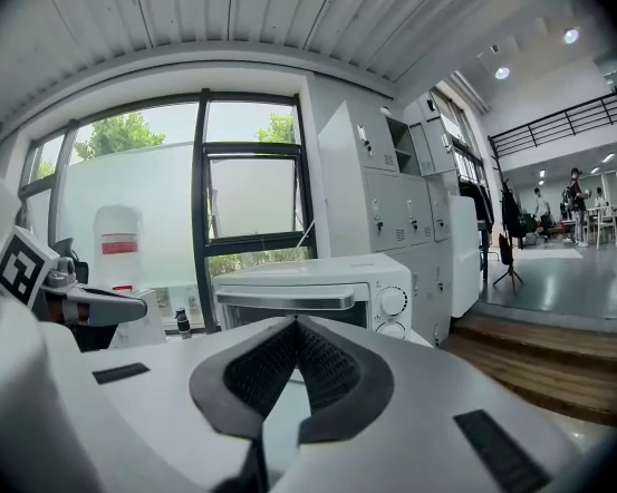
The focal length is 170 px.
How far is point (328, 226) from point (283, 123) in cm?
119.3

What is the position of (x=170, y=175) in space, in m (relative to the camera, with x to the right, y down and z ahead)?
(-1.148, -0.577, 1.068)

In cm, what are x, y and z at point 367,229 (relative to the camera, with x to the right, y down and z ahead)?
(29.3, -8.3, 81.3)

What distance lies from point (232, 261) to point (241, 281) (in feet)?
3.515

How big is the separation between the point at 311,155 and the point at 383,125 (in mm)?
620

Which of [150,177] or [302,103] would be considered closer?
[150,177]

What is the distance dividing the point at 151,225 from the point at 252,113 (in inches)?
55.56

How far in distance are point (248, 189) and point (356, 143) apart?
0.992m

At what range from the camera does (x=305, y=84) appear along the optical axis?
1.196 meters

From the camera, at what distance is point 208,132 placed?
3.833ft

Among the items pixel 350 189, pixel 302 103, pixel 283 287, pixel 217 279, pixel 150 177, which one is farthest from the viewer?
pixel 302 103

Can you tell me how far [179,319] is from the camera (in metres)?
0.994

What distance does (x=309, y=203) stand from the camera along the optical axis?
1418mm

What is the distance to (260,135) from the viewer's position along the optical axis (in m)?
1.355

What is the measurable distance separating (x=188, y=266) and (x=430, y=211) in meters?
1.839

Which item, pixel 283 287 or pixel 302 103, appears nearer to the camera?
pixel 283 287

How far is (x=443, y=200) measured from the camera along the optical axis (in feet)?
3.522

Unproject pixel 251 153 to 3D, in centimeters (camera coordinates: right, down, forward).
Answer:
(-49.2, -81.4, 129.2)

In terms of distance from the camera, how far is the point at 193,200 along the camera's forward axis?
107.4cm

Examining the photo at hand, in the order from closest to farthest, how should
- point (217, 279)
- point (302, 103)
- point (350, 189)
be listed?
1. point (217, 279)
2. point (350, 189)
3. point (302, 103)

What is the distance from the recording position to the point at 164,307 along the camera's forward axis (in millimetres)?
1114

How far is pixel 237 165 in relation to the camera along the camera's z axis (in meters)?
1.326

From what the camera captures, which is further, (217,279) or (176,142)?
(176,142)
